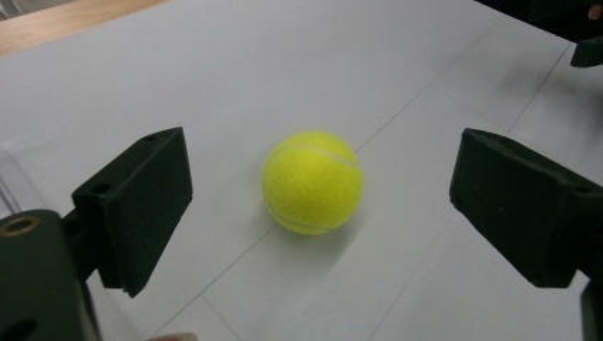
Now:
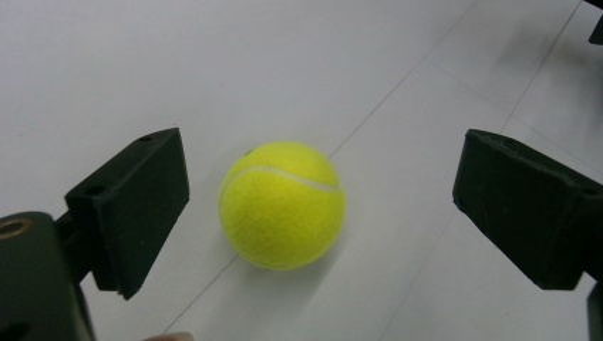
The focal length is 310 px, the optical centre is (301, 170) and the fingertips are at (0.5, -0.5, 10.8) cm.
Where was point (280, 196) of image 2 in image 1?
[313, 163]
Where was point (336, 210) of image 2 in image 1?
[356, 181]
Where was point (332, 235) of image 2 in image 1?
[353, 202]
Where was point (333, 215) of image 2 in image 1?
[354, 184]
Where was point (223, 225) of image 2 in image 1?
[266, 193]
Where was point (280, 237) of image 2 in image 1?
[312, 197]
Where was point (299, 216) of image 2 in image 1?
[327, 180]
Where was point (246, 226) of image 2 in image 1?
[286, 188]
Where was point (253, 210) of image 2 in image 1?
[292, 175]
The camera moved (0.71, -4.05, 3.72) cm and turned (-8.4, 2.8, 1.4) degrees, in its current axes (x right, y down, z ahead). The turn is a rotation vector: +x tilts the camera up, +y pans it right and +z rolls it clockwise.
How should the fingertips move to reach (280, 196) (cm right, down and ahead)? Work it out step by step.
Same point in image 1: (313, 163)
Lens distortion: small
Without the rotation = (313, 163) rotated by (8.4, -2.8, -1.4) degrees = (297, 117)
Disparity in y = 117 - 196 = -79 px
Pixels from centre = 117 - 170 = -53 px
Depth = (focal length * move down - pixels from centre * move ahead) / disparity = (310 * (-4.05) - (-53) * 3.72) / (-79) = (-1255.5 - (-197.16)) / (-79) = -1058.34 / (-79) = 13.4 cm
Right of the camera = (x - centre x) * depth / focal length = (280 - 301) * 13.4 / 310 = -0.9 cm
Down from the camera = (y - centre y) * depth / focal length = (196 - 170) * 13.4 / 310 = 1.1 cm
Offset = (right, down, depth) - fingertips = (-0.9, 1.1, 13.4) - (0.5, -0.5, 10.8) = (-1.4, 1.6, 2.6) cm
If I closed now, would that point be between the fingertips? no
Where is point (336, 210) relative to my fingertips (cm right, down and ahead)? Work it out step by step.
Same point in image 1: (356, 181)
Lens distortion: small
Without the rotation = (356, 181) rotated by (8.4, -2.8, -1.4) degrees = (340, 134)
Disparity in y = 134 - 210 = -76 px
Pixels from centre = 134 - 170 = -36 px
Depth = (focal length * move down - pixels from centre * move ahead) / disparity = (310 * (-4.05) - (-36) * 3.72) / (-76) = (-1255.5 - (-133.92)) / (-76) = -1121.58 / (-76) = 14.8 cm
Right of the camera = (x - centre x) * depth / focal length = (336 - 301) * 14.8 / 310 = 1.7 cm
Down from the camera = (y - centre y) * depth / focal length = (210 - 170) * 14.8 / 310 = 1.9 cm
Offset = (right, down, depth) - fingertips = (1.7, 1.9, 14.8) - (0.5, -0.5, 10.8) = (1.2, 2.4, 4.0) cm
If I closed now, would that point be between the fingertips? no
